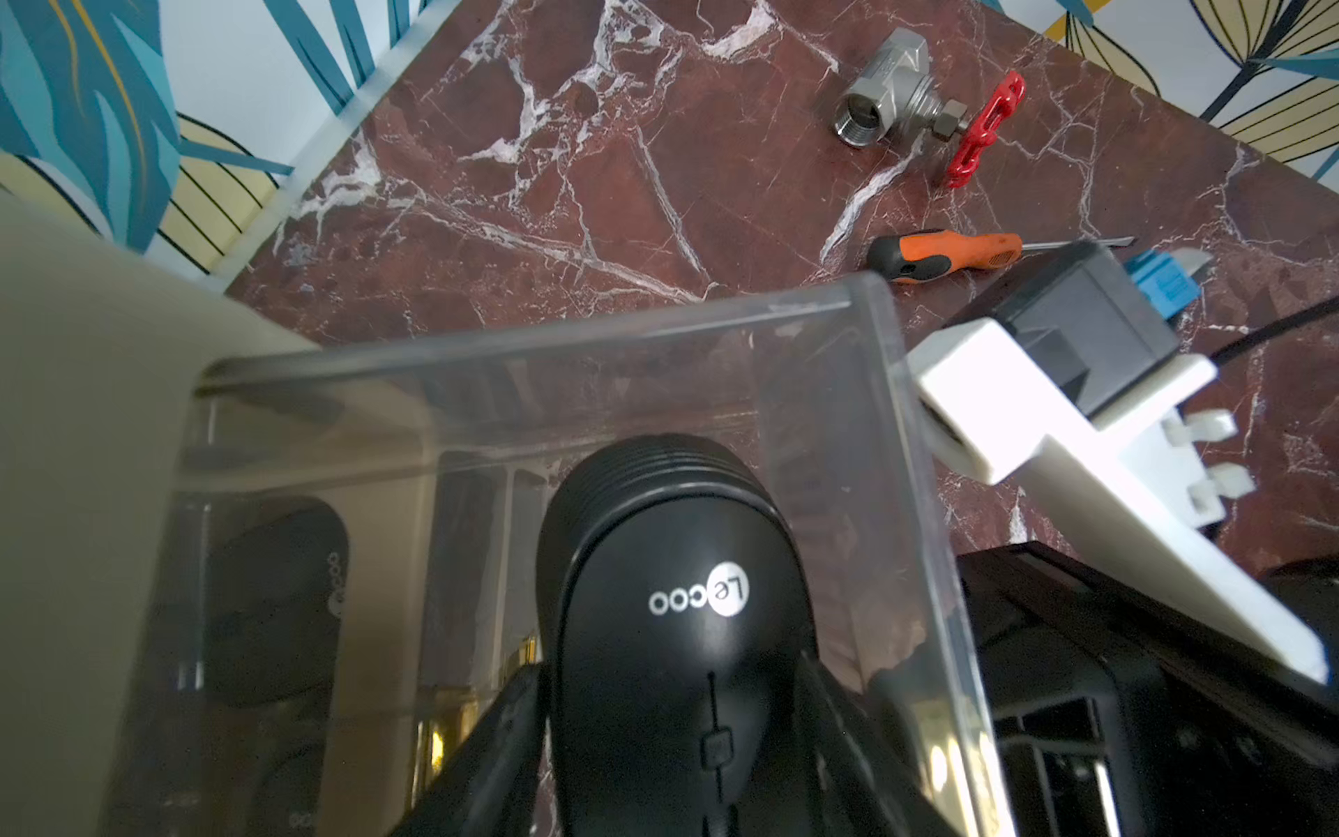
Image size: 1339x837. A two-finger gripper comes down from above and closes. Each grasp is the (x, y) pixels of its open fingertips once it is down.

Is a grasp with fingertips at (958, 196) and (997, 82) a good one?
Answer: Yes

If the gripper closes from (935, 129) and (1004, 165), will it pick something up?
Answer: Yes

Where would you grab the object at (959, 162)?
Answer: [[955, 116], [997, 159]]

